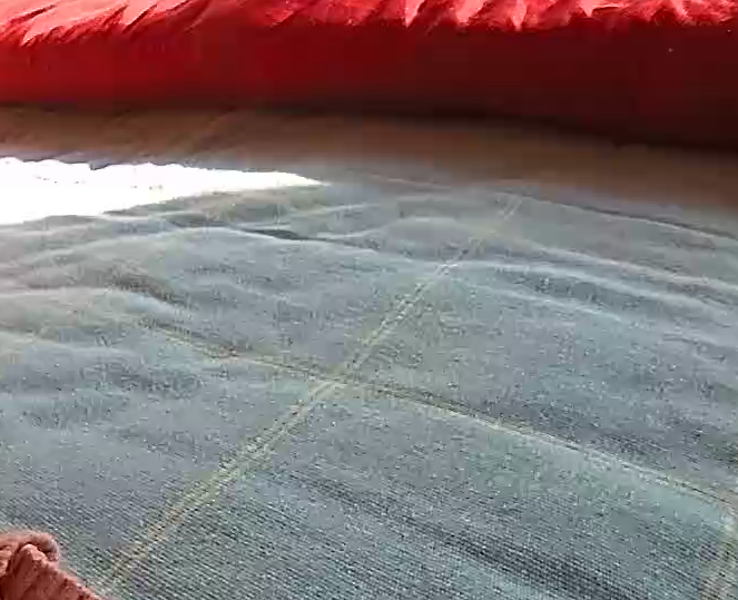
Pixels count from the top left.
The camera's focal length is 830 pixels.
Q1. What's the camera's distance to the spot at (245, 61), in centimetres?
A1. 61.3 cm

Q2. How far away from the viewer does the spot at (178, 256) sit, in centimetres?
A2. 44.7 cm

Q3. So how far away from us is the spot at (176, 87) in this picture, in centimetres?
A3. 65.6 cm

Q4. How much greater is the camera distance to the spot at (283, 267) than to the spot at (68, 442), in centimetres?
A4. 11.8 cm

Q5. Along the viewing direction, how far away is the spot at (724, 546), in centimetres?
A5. 23.5 cm

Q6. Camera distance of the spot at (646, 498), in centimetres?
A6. 25.5 cm

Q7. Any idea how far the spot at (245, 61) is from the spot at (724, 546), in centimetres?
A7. 49.9 cm

